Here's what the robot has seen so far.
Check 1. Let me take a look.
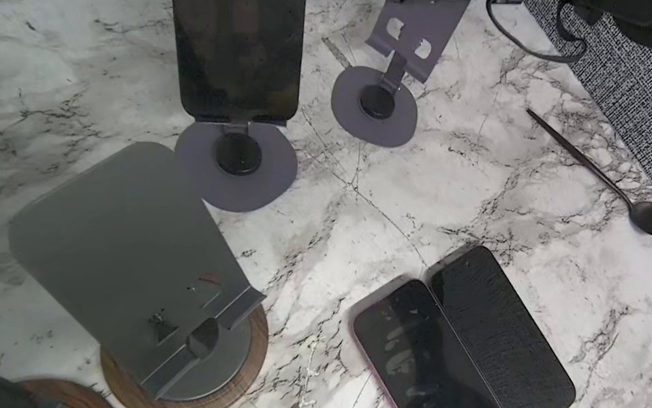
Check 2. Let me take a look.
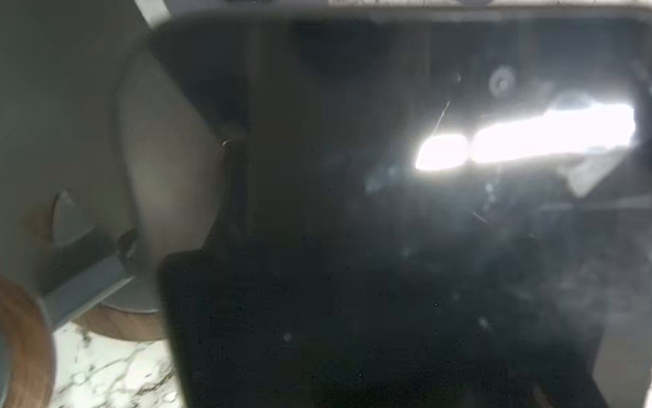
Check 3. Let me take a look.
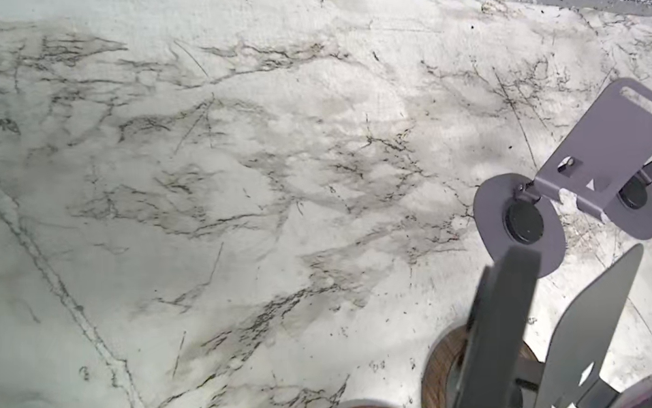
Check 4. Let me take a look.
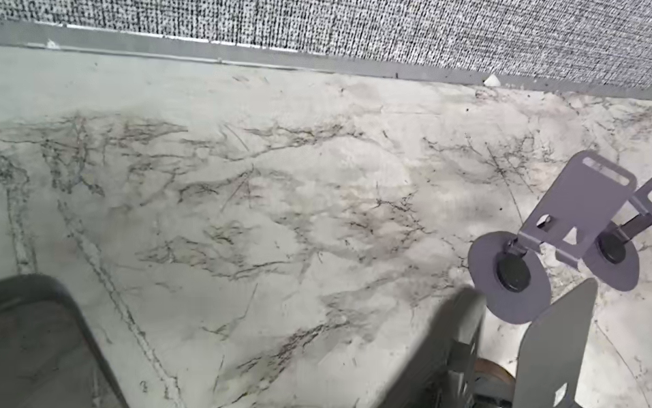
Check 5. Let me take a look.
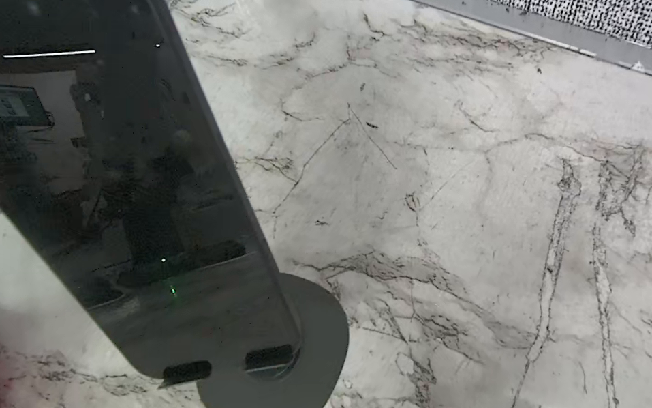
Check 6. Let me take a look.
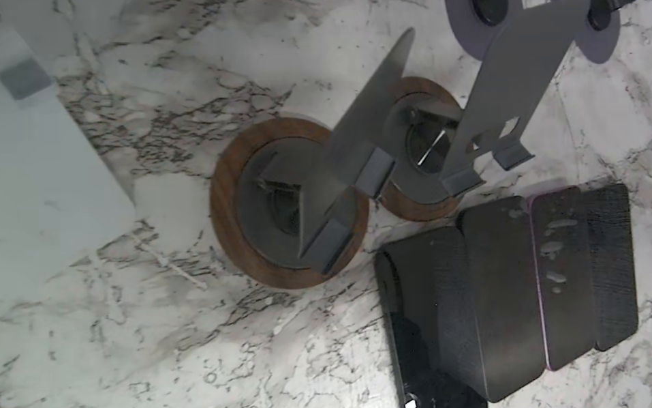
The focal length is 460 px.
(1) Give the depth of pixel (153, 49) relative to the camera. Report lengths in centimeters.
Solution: 26
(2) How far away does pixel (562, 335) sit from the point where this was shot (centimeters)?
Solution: 36
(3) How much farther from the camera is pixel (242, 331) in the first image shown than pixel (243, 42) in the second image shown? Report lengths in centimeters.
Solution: 26
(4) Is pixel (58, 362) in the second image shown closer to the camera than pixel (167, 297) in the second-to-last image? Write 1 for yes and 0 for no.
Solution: 0
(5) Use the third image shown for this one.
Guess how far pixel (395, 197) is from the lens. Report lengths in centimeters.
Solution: 31
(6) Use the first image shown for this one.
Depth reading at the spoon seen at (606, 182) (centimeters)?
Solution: 46
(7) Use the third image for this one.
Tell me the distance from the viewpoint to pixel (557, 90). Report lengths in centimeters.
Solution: 41
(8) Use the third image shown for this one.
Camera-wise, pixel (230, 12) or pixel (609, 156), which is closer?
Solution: pixel (609, 156)
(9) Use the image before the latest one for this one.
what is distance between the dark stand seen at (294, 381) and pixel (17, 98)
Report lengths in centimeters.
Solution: 17
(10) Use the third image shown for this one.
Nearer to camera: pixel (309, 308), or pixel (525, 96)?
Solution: pixel (309, 308)
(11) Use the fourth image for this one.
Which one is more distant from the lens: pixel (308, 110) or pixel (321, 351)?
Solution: pixel (308, 110)
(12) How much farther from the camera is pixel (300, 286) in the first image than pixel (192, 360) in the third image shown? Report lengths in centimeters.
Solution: 10
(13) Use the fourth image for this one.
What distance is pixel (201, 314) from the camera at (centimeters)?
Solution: 31
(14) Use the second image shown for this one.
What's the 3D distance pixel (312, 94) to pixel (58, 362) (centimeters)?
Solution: 21
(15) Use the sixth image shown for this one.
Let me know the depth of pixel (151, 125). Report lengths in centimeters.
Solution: 26
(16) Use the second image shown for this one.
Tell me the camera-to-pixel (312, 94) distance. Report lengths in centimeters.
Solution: 6
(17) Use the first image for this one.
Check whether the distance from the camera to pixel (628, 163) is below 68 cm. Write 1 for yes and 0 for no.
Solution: 1
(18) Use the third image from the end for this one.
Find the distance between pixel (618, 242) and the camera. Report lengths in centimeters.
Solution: 43
